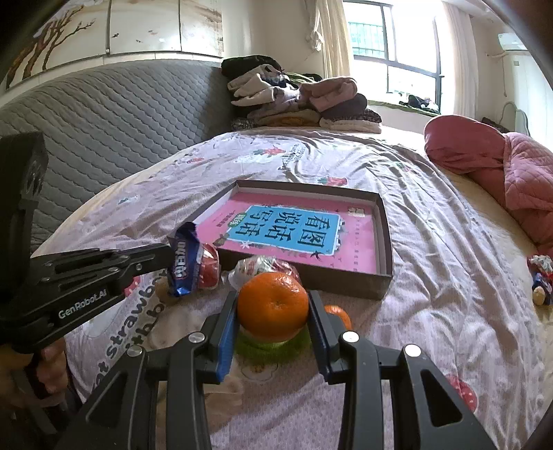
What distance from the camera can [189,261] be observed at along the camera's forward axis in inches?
7.53

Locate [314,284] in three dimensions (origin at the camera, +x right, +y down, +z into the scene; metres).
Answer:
(0.045, 0.047, 0.233)

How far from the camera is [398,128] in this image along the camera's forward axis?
2147mm

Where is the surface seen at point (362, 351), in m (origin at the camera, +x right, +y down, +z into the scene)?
(0.033, 0.042, 0.068)

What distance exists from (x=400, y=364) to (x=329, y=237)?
0.832 feet

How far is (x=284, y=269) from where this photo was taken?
7.95 inches

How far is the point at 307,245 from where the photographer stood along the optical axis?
294 mm

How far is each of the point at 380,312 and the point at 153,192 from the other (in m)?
0.58

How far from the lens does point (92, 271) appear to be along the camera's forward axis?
3.50 inches

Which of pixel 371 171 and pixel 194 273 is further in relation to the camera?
pixel 371 171

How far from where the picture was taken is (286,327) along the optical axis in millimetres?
96

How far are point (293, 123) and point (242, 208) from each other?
1057 mm

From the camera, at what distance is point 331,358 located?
2.79 inches

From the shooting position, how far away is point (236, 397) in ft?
0.47

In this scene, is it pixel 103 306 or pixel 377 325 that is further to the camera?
pixel 377 325

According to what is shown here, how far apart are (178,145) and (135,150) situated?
10.85 inches

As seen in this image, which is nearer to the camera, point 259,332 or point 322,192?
point 259,332

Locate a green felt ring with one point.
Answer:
(273,346)
